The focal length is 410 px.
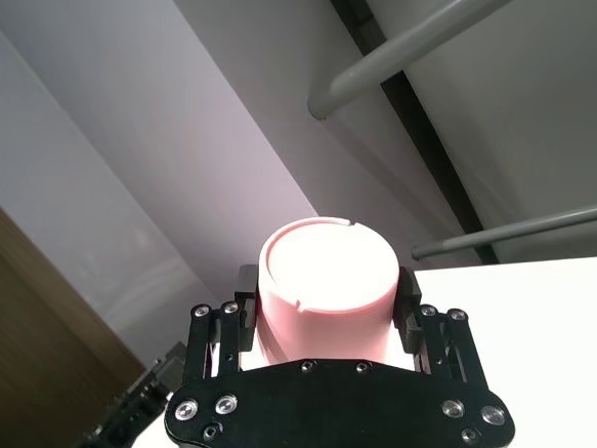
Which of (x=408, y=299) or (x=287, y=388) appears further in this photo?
(x=408, y=299)

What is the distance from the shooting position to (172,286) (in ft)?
3.681

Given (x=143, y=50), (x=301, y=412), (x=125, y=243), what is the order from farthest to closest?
(x=125, y=243)
(x=143, y=50)
(x=301, y=412)

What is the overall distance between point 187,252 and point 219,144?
17.43 inches

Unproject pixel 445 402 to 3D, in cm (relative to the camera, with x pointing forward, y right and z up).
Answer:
(11.0, 4.1, -4.9)

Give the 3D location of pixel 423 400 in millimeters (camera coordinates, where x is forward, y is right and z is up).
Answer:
(110, 34, -48)

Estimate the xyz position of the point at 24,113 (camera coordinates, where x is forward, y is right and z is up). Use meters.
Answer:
(0.943, -0.645, 0.260)

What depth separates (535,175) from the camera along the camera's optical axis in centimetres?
80.3

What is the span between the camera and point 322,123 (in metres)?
0.727

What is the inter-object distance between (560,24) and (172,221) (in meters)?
0.864

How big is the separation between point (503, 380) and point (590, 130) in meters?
0.594

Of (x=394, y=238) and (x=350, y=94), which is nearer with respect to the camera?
(x=350, y=94)

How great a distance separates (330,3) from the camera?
0.840 meters

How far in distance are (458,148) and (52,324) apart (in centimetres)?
108.3

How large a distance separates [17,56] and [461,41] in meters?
0.976

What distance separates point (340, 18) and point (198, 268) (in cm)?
69.0

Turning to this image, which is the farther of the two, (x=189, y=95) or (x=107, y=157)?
(x=107, y=157)

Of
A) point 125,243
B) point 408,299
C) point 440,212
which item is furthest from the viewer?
point 125,243

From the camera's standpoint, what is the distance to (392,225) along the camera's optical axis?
2.648 feet

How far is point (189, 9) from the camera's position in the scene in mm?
596

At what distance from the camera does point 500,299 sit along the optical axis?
0.379 metres

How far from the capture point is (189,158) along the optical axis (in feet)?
2.563

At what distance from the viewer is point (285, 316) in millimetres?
146
